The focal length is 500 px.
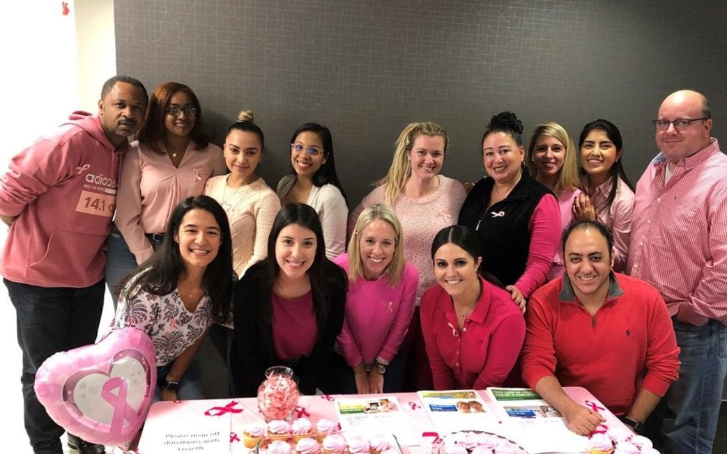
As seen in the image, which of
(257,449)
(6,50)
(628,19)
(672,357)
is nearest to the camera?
(257,449)

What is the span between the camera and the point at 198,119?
2.51 metres

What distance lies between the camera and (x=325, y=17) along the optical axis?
8.74 feet

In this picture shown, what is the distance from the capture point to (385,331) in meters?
2.28

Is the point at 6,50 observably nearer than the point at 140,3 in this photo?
No

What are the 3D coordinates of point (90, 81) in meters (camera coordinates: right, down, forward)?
(-2.92, -1.56, 5.42)

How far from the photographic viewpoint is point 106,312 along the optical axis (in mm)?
4296

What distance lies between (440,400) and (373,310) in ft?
1.92

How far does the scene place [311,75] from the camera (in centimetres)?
271

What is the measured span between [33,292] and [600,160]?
2.74 meters

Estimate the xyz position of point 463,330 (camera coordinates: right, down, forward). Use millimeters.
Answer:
(400, 412, 2002)

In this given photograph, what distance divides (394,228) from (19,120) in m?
4.41

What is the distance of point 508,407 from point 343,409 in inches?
22.2

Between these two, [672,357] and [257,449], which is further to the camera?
[672,357]

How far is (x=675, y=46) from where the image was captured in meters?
2.93

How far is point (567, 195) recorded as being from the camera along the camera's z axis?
2496mm

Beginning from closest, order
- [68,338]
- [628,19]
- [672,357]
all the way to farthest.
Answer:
[672,357], [68,338], [628,19]

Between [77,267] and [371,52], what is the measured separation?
1.79 metres

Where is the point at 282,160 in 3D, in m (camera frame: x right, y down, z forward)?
(-0.45, -0.37, 2.80)

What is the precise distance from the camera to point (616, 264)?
2.47 m

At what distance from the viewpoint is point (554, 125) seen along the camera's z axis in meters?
2.55

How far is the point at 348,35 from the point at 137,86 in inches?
43.4
